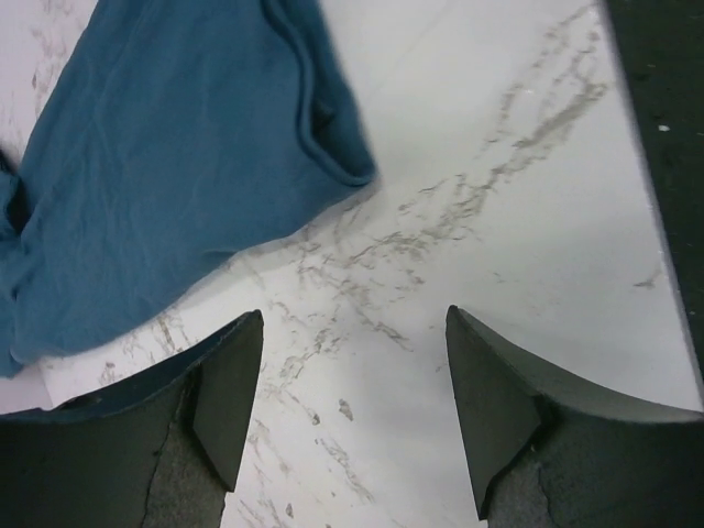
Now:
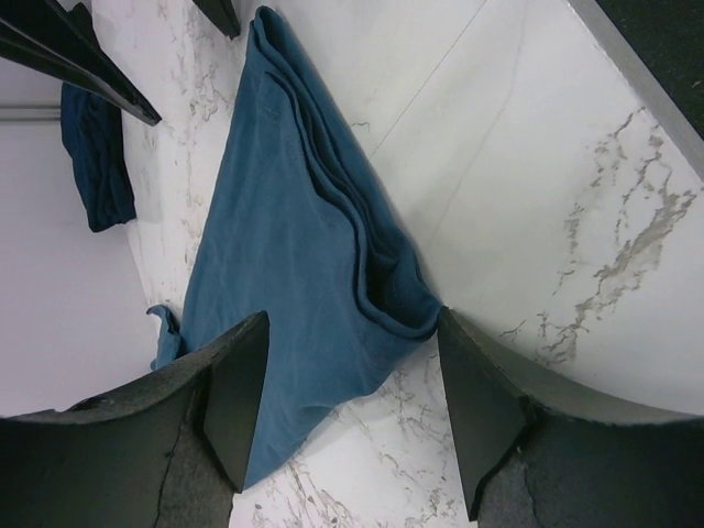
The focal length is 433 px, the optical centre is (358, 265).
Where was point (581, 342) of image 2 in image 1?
[488, 201]
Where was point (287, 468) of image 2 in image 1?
[156, 322]
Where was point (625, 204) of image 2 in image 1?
[554, 86]
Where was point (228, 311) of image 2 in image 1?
[101, 152]
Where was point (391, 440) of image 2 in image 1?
[285, 288]
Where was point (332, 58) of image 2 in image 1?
out of view
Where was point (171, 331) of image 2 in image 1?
[3, 170]
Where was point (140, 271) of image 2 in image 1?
out of view
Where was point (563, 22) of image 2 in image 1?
out of view
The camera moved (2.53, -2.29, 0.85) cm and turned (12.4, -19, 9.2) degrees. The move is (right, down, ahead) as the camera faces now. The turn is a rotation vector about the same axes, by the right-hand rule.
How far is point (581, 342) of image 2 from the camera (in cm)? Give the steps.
In image 1: (488, 201)
Lens distortion: small
With the camera's turn undone = (488, 201) rotated by (-12.4, 19, -9.2) degrees = (658, 257)
Parallax in y = 257 − 342 = -85 px
Pixels from centre = 257 − 265 = -8 px
Depth = (focal length × move down − pixels from centre × move ahead) ÷ parallax = (433 × (-2.29) − (-8) × 0.85) ÷ (-85) = (-991.57 − (-6.8)) ÷ (-85) = -984.77 ÷ (-85) = 11.6 cm
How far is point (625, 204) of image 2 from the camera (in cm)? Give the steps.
In image 1: (554, 86)
Lens distortion: small
With the camera's turn undone = (554, 86) rotated by (-12.4, 19, -9.2) degrees = (707, 117)
Parallax in y = 117 − 204 = -87 px
Pixels from centre = 117 − 265 = -148 px
Depth = (focal length × move down − pixels from centre × move ahead) ÷ parallax = (433 × (-2.29) − (-148) × 0.85) ÷ (-87) = (-991.57 − (-125.8)) ÷ (-87) = -865.77 ÷ (-87) = 10.0 cm
